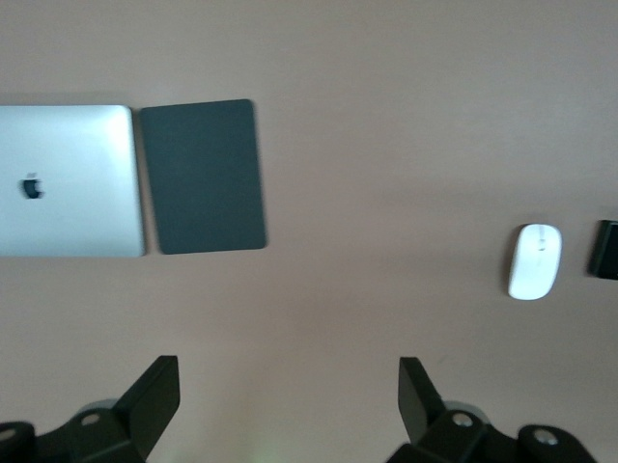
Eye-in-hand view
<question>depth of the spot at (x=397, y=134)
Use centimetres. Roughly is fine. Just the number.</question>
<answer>51</answer>
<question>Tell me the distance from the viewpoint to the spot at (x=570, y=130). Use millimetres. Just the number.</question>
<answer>500</answer>
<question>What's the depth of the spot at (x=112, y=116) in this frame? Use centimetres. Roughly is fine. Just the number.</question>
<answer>50</answer>
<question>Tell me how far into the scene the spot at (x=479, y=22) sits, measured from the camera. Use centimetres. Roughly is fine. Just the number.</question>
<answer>47</answer>
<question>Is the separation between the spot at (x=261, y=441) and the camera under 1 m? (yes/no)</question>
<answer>yes</answer>
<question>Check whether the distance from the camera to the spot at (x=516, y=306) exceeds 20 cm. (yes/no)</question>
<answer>yes</answer>
